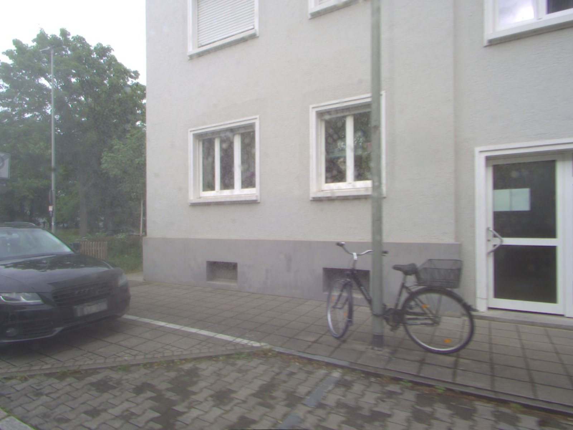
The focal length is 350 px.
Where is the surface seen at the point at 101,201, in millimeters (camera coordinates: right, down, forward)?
(-16233, -1141, 29958)

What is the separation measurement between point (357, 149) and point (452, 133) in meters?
1.66

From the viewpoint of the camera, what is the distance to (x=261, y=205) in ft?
22.2

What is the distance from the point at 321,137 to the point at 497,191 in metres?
2.87

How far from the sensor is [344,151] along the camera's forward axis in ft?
21.7

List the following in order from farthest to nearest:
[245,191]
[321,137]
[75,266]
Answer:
1. [245,191]
2. [321,137]
3. [75,266]

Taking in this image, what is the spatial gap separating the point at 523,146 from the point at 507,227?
1095mm

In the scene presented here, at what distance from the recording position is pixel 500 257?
5178 millimetres

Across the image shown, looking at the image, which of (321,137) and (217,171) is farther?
(217,171)

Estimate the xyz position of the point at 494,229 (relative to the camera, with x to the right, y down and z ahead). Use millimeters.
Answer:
(2998, 209, 5241)

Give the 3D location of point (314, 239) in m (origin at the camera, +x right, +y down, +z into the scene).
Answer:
(0.47, 0.42, 6.17)

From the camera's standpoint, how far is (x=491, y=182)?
526 centimetres

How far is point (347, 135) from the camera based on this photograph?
618cm

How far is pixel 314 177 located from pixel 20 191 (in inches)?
1545

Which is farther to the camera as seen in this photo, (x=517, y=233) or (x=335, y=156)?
(x=335, y=156)

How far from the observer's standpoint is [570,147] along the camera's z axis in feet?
15.5

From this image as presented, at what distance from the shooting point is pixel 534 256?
4.97m

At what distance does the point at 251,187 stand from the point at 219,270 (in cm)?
182

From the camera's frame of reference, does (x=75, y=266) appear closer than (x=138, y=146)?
Yes

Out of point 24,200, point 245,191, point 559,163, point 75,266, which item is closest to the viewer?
point 75,266

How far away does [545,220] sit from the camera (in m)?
4.99

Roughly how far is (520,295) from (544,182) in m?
1.52

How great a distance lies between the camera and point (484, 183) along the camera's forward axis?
5.14 metres
